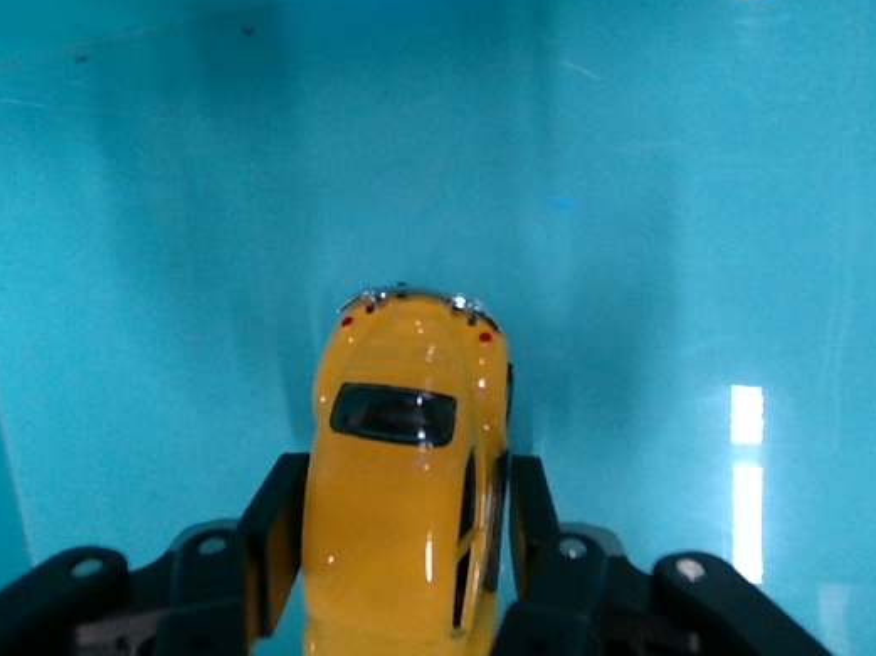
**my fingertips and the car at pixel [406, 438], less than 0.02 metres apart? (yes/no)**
No.

